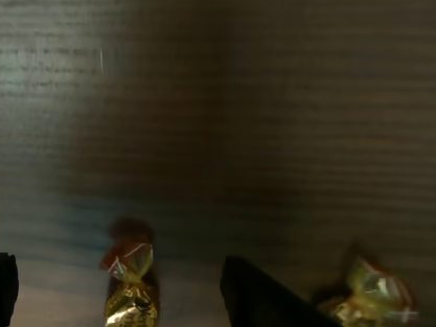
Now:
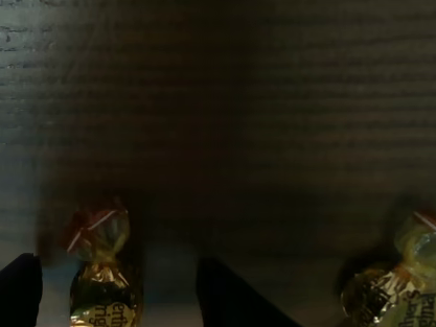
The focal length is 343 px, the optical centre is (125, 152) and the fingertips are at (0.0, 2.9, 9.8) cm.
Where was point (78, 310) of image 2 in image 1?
[112, 318]
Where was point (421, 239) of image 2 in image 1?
[364, 278]
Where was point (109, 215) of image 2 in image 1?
[139, 247]
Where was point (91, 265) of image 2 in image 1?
[123, 284]
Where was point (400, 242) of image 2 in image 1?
[350, 280]
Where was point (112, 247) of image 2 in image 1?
[139, 270]
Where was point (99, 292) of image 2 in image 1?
[129, 304]
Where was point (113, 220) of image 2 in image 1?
[142, 251]
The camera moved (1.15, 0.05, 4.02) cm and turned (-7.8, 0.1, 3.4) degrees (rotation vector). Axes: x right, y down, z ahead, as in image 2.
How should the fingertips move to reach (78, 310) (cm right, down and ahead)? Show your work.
Same point in image 1: (112, 318)
Lens distortion: small
Without the rotation = (112, 318) rotated by (7.8, -0.1, -3.4) degrees = (120, 264)
Disparity in y = 264 - 310 = -46 px
Pixels from centre = 264 - 152 = 112 px
Depth = (focal length * move down - pixels from centre * move ahead) / disparity = (343 * 0.05 - 112 * 4.02) / (-46) = (17.15 - 450.24) / (-46) = -433.09 / (-46) = 9.4 cm
Right of the camera = (x - centre x) * depth / focal length = (78 - 125) * 9.4 / 343 = -1.3 cm
Down from the camera = (y - centre y) * depth / focal length = (310 - 152) * 9.4 / 343 = 4.3 cm
From the fingertips = (right, down, depth) - fingertips = (-1.3, 4.3, 9.4) - (0.0, 2.9, 9.8) = (-1.3, 1.4, -0.4) cm
Would closing now pinch that exact spot? yes
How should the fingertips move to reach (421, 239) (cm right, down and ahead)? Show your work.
Same point in image 1: (364, 278)
Lens distortion: small
Without the rotation = (364, 278) rotated by (7.8, -0.1, -3.4) degrees = (360, 214)
Disparity in x = 360 - 421 = -61 px
Pixels from centre = 360 - 125 = 235 px
Depth = (focal length * move right - pixels from centre * move ahead) / disparity = (343 * 1.15 - 235 * 4.02) / (-61) = (394.45 - 944.7) / (-61) = -550.25 / (-61) = 9.0 cm
Right of the camera = (x - centre x) * depth / focal length = (421 - 125) * 9.0 / 343 = 7.8 cm
Down from the camera = (y - centre y) * depth / focal length = (239 - 152) * 9.0 / 343 = 2.3 cm
From the fingertips = (right, down, depth) - fingertips = (7.8, 2.3, 9.0) - (0.0, 2.9, 9.8) = (7.8, -0.6, -0.8) cm
Would closing now pinch that exact spot? no
